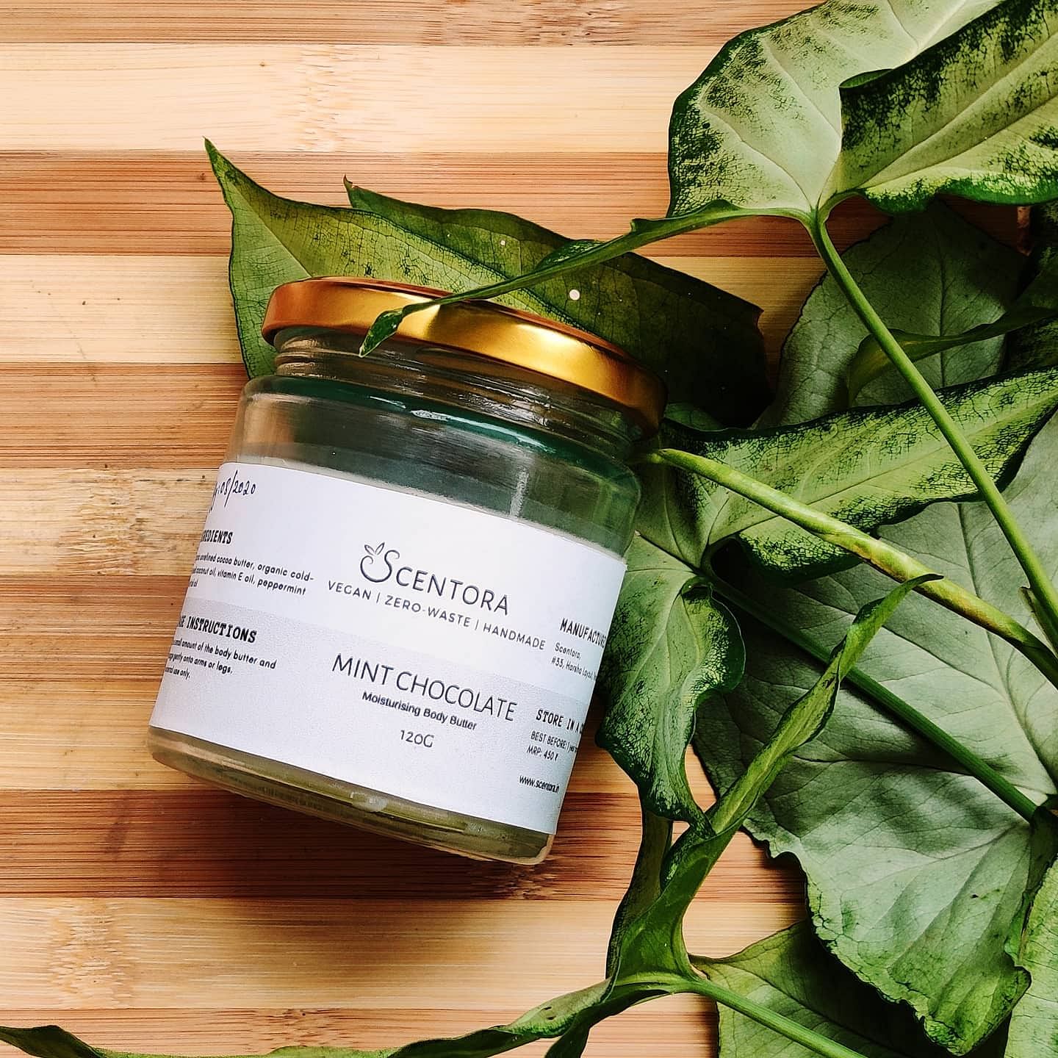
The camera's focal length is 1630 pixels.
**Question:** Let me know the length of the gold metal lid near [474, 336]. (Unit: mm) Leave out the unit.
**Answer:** 62

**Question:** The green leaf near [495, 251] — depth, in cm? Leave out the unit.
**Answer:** 28.7

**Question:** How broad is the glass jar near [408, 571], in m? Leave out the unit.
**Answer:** 0.065

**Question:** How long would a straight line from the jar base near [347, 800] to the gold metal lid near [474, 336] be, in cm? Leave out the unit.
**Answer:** 7.6

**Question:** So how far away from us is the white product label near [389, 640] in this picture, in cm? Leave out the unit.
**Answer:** 25.4

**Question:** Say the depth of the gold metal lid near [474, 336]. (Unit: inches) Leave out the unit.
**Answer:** 9.9

